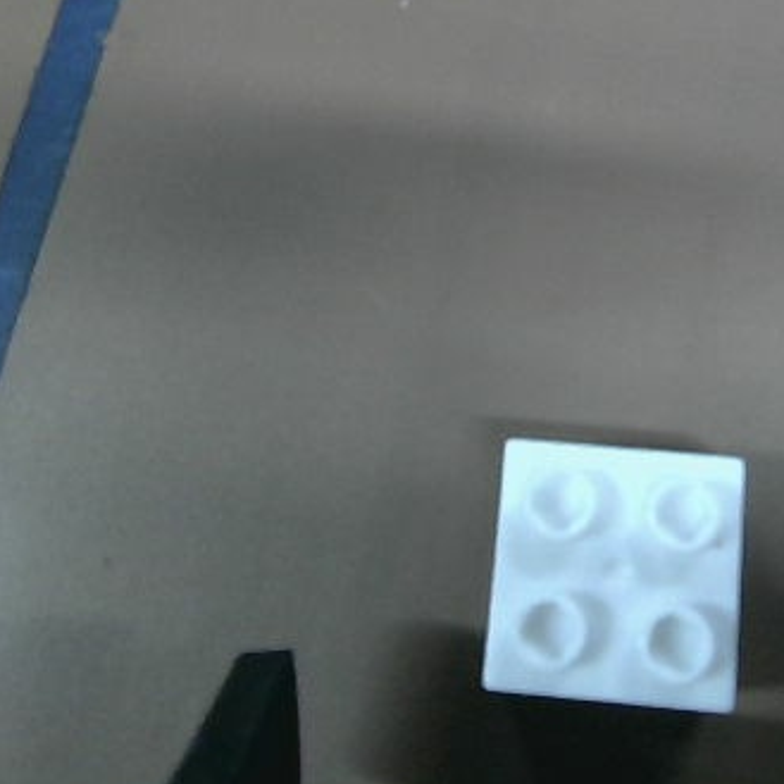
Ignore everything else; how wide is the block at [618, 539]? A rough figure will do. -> Approx. 3 centimetres.
